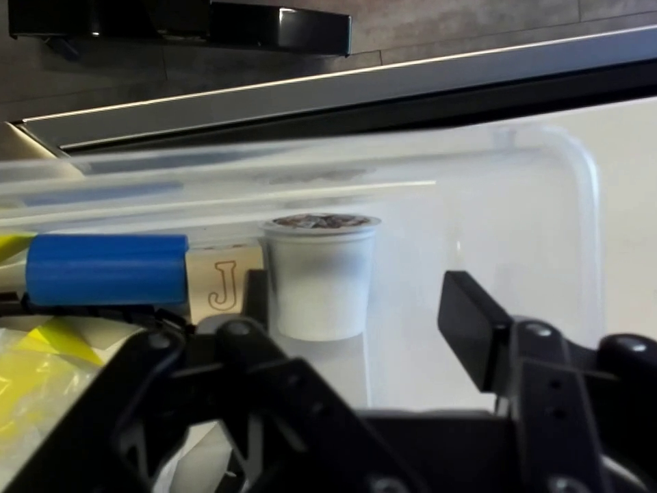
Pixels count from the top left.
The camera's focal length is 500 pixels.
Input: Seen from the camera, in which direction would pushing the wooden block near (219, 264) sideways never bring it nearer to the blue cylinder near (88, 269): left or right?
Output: Right.
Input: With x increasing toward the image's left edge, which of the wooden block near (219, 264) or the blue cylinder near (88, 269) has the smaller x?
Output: The wooden block.
